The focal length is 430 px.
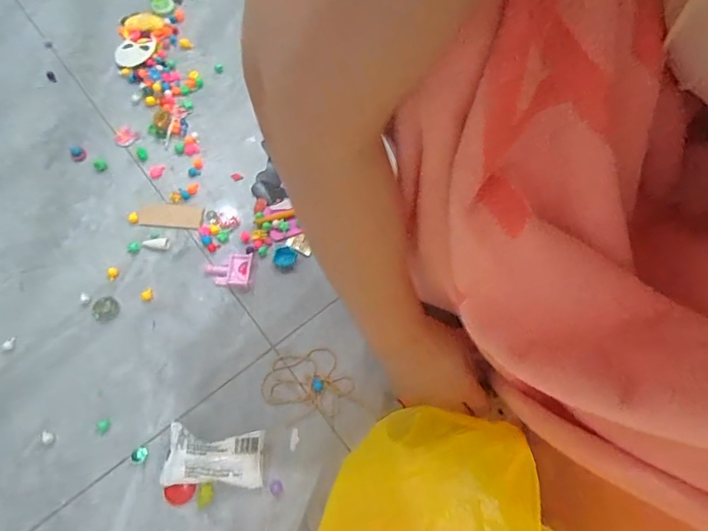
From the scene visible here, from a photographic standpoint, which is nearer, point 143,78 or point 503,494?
point 503,494

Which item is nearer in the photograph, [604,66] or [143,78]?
[604,66]

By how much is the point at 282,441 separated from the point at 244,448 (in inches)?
1.67

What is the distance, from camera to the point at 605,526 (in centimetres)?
37.9

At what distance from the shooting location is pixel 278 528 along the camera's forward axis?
0.431 m

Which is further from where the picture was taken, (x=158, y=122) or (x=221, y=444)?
(x=158, y=122)

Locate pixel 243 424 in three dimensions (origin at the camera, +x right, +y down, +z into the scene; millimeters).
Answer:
(-120, 172, 462)

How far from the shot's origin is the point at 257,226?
21.24 inches

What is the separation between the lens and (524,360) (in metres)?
0.247

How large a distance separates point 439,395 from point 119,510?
1.123 ft

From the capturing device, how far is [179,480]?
424mm

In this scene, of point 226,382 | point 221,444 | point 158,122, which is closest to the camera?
point 221,444

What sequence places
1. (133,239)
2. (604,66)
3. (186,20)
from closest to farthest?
1. (604,66)
2. (133,239)
3. (186,20)

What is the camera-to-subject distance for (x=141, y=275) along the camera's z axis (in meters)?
0.517

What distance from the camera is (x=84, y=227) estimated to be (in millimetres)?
540

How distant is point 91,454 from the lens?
1.466ft

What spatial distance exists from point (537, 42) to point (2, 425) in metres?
0.586

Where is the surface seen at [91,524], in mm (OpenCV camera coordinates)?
(-263, 259, 427)

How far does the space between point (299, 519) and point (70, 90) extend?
64.7 centimetres

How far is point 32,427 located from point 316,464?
30.5cm

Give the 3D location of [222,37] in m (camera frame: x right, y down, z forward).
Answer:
(-0.202, -0.349, 0.652)

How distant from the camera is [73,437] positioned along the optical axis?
1.486ft

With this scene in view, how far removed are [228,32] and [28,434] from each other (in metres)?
0.594
